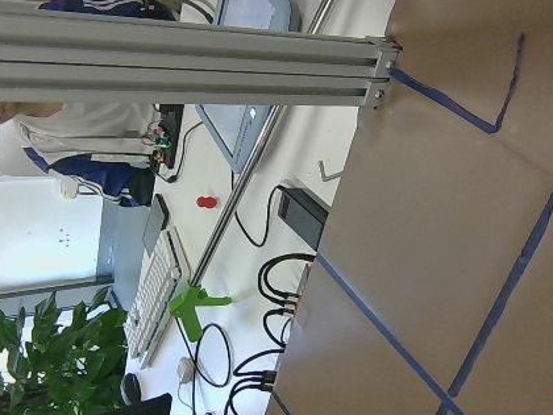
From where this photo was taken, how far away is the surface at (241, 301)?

approximately 1081 mm

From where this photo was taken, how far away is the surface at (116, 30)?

approximately 450 mm

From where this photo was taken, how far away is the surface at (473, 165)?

approximately 535 mm

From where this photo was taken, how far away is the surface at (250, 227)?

approximately 1029 mm

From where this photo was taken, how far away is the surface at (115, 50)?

approximately 458 mm

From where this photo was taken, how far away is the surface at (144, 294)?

approximately 1441 mm

